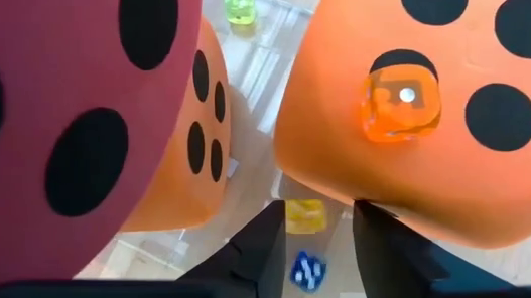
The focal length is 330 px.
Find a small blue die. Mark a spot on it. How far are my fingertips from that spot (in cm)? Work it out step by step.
Where the fingertips would meet: pixel (316, 215), depth: about 11.0 cm
Small blue die: pixel (308, 267), depth: about 17.4 cm
Forward = object depth - fingertip depth = 17.4 - 11.0 = 6.4 cm
Right of the fingertips: about 0.2 cm
Down from the fingertips: about 3.9 cm
Distance = sqrt(forward^2 + right^2 + down^2) = sqrt(6.4^2 + 0.2^2 + 3.9^2) = 7.5 cm
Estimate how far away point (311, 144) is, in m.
0.114
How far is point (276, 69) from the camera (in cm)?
20.8
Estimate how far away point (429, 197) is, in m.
0.106
